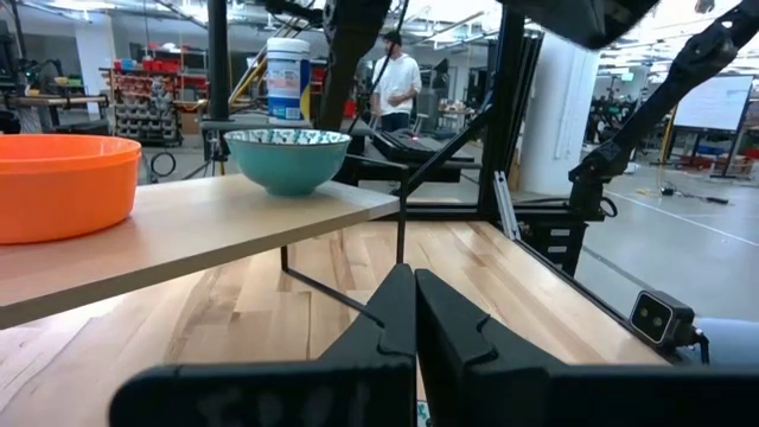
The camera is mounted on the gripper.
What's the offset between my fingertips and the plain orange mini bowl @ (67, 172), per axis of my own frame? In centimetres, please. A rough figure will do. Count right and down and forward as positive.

[-20, +0, +13]

